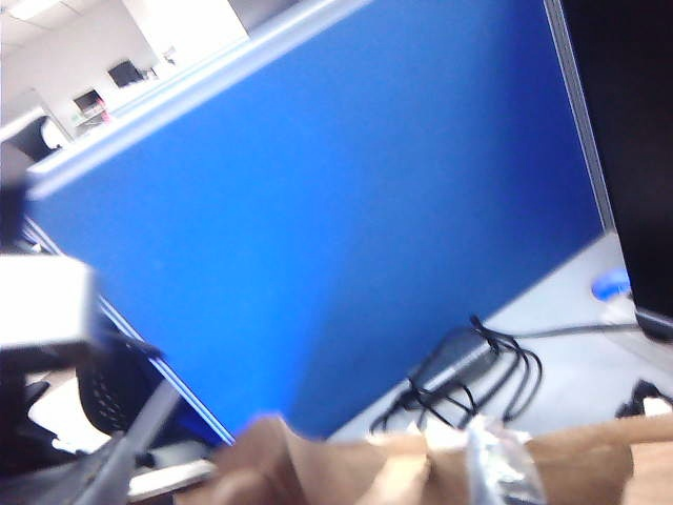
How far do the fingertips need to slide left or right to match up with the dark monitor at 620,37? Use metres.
0.161 m right
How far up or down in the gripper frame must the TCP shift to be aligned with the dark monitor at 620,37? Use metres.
0.043 m up
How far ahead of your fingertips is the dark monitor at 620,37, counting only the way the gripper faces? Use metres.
0.235 m
